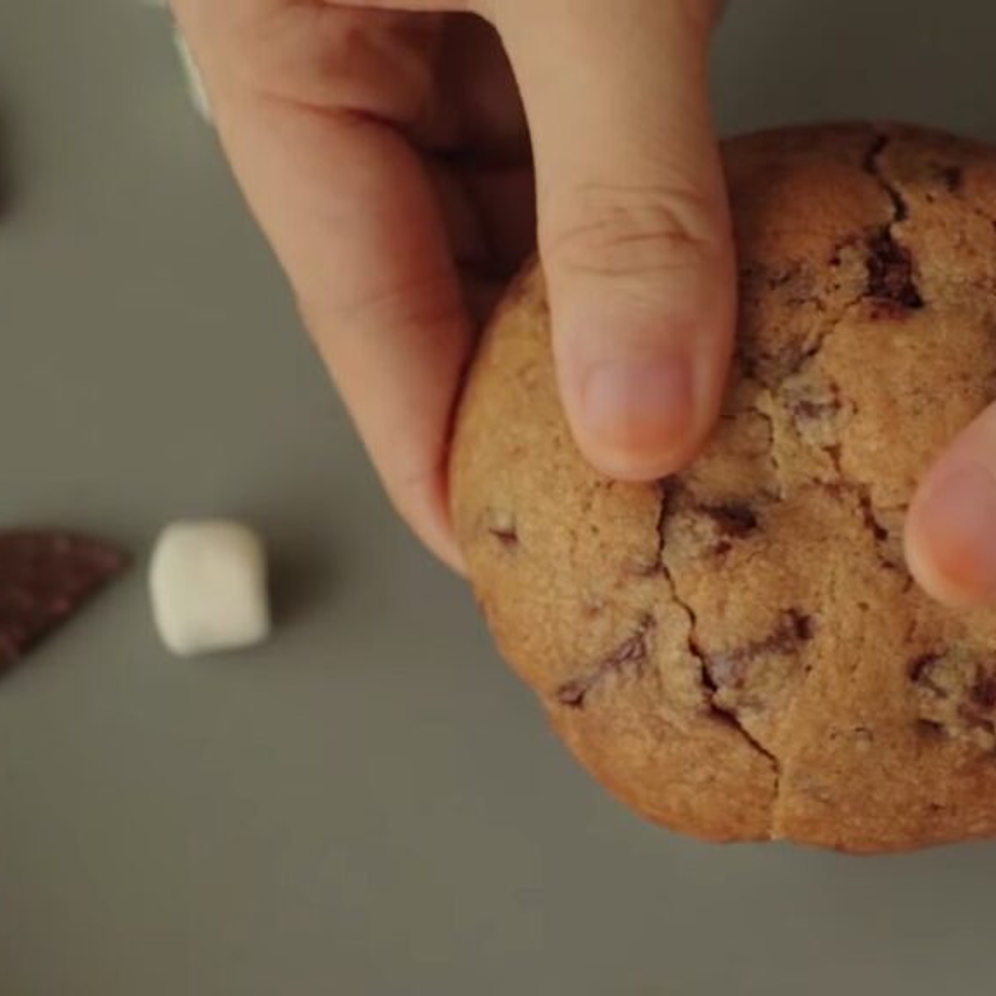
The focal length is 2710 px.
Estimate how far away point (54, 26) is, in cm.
40.3
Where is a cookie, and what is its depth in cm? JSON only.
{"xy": [808, 514], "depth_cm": 29.6}
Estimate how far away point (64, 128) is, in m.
0.40
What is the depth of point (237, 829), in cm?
36.0
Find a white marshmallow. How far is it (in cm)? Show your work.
Pixel: (210, 587)
Edge pixels: (199, 521), (217, 651)
Size in the image = √((217 − 199)² + (651 − 521)²) = 131 px
Physical size ≈ 1.8 cm
Depth = focal length × physical size / size in the image = 2710 × 1.8 / 131 = 37.2 cm
